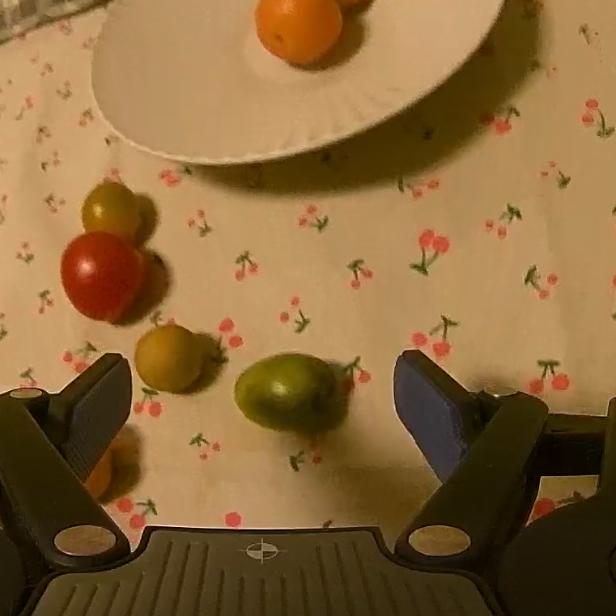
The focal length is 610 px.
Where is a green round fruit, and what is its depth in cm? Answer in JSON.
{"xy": [286, 392], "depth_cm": 19.3}
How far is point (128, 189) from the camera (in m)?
0.298
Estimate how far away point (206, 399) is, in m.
0.226
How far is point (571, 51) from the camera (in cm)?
24.5
